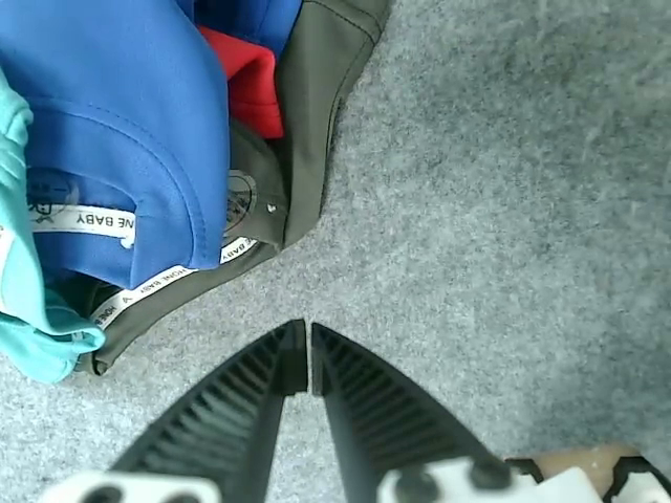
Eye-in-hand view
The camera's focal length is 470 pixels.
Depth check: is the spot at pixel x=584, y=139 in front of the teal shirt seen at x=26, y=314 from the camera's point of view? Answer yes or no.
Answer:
no
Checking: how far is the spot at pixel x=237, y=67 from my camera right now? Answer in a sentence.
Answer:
Relative to the camera, the spot at pixel x=237, y=67 sits at a depth of 19.1 cm.
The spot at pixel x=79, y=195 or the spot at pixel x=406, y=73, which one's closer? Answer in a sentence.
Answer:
Depth-wise, of the spot at pixel x=406, y=73 and the spot at pixel x=79, y=195, the nearer is the spot at pixel x=79, y=195.
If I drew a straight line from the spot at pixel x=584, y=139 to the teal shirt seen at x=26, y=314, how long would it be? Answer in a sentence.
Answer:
Measured in 3D, the distance from the spot at pixel x=584, y=139 to the teal shirt seen at x=26, y=314 is 23.8 cm.
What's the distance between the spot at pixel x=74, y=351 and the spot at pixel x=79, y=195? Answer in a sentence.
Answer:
As the crow flies, the spot at pixel x=74, y=351 to the spot at pixel x=79, y=195 is 9.8 cm.
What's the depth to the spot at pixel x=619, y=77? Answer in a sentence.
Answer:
From the look of it, the spot at pixel x=619, y=77 is 20.4 cm from the camera.
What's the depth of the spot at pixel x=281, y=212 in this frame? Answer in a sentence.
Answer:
The picture puts the spot at pixel x=281, y=212 at a depth of 21.9 cm.
